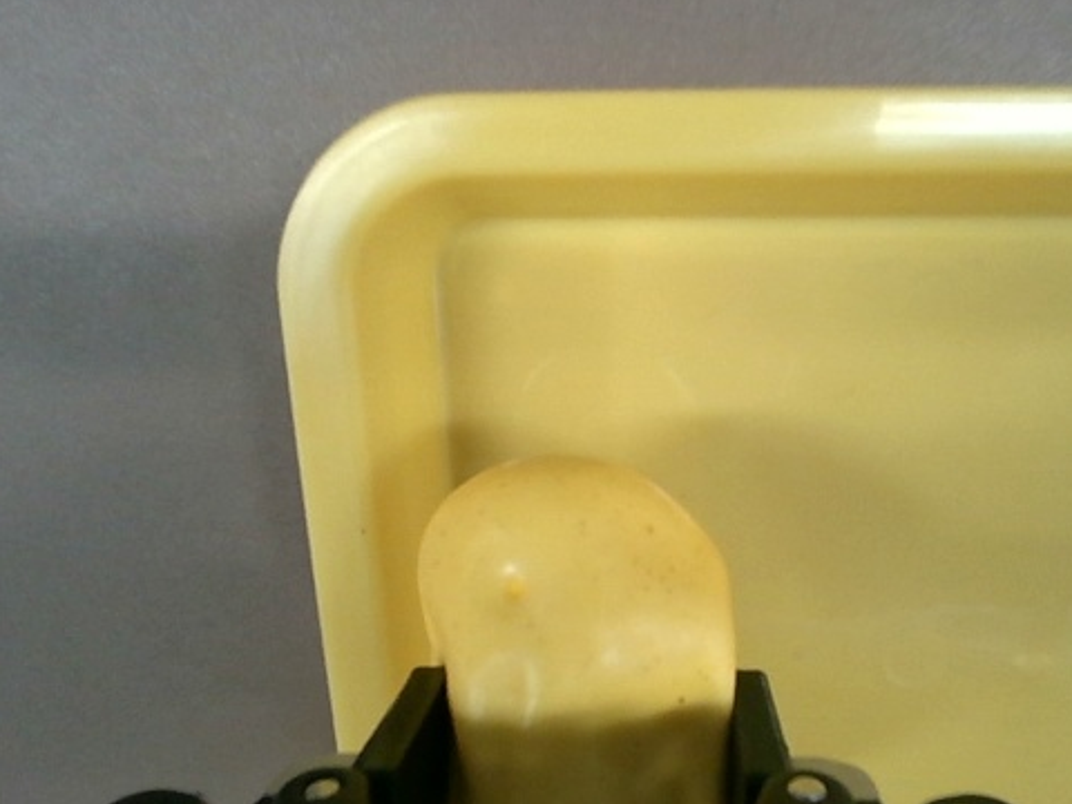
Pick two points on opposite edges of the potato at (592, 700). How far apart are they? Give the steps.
Physical span ≈ 4.5 cm
Opposite edges: (450, 705), (734, 697)
Span in the image = sqrt((734 - 450)^2 + (705 - 697)^2) = 284 px
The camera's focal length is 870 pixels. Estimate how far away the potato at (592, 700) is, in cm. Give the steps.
Depth = focal length * physical span / span in the image = 870 * 4.5 / 284 = 13.8 cm
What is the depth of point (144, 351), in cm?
19.7
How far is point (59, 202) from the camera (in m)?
0.188
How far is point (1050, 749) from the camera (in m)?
0.222
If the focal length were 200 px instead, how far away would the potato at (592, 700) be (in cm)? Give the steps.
Depth = focal length * physical span / span in the image = 200 * 4.5 / 284 = 3.2 cm
